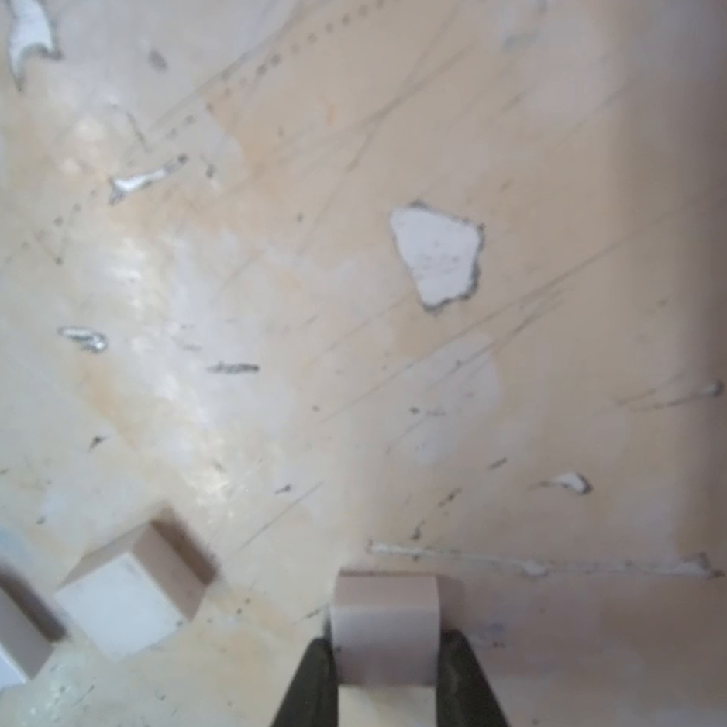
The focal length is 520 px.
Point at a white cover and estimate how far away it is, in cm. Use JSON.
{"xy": [387, 619], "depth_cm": 8.7}
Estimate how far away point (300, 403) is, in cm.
7.9
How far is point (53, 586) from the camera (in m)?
0.095
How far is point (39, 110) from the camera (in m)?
0.066
